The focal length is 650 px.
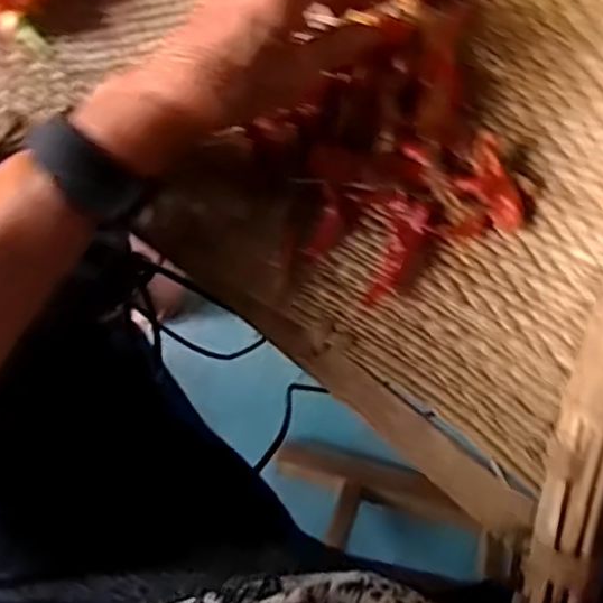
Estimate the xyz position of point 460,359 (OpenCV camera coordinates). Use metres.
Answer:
(0.088, 0.030, 0.358)

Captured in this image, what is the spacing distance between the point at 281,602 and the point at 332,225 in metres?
0.182

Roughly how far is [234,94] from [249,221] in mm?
94

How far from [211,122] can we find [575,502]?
0.812 ft

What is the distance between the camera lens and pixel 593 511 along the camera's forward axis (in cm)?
30.9

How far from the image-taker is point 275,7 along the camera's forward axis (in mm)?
288

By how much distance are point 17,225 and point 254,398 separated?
55.7 centimetres

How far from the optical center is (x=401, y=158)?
36.4cm

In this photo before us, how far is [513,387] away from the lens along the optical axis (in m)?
0.346

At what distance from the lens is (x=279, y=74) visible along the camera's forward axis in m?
0.311

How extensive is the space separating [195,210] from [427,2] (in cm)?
19.2

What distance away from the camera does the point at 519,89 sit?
1.198ft

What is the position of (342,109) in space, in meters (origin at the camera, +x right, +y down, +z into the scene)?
(0.024, -0.114, 0.371)

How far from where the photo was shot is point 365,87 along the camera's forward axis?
0.367m

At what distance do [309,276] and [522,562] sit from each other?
178 mm

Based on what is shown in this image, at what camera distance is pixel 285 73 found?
1.027 feet

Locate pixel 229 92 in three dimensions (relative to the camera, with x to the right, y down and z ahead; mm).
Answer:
(-33, -99, 301)

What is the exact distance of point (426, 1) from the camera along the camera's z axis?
379 millimetres

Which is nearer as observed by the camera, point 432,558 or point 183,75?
point 183,75
